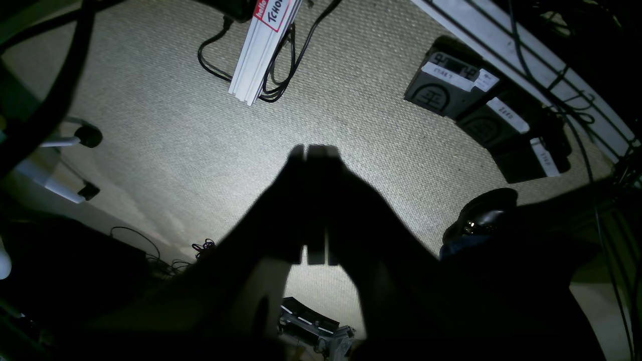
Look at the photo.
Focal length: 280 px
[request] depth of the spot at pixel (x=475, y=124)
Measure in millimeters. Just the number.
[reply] 480
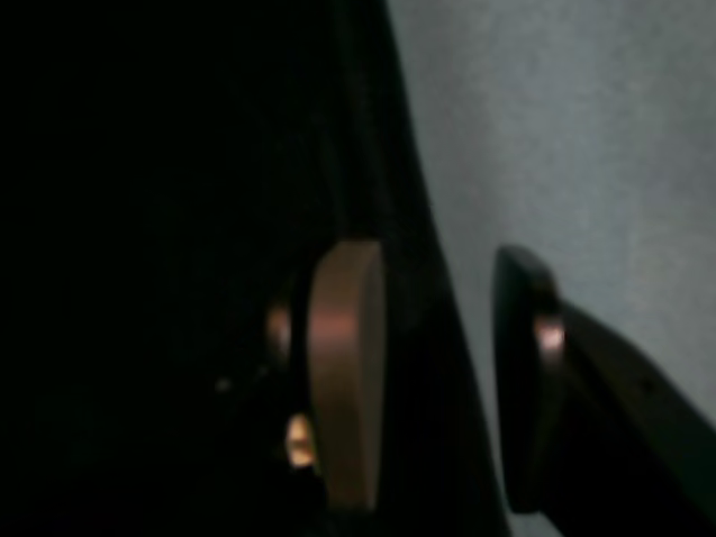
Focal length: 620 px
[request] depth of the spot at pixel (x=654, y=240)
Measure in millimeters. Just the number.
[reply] 135
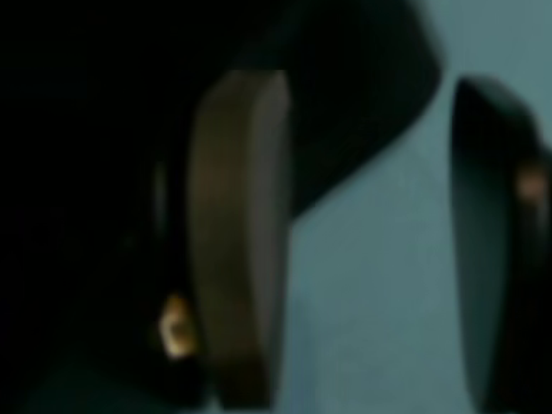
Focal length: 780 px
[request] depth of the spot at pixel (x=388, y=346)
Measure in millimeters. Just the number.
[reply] 193
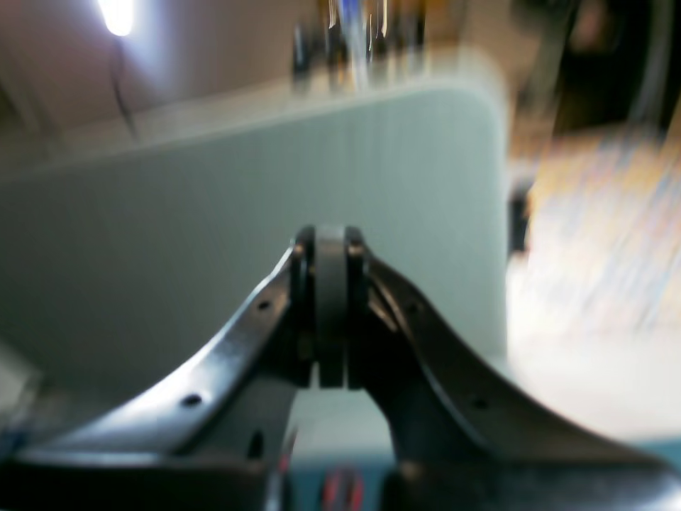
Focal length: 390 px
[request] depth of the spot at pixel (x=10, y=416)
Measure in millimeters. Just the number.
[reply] 665
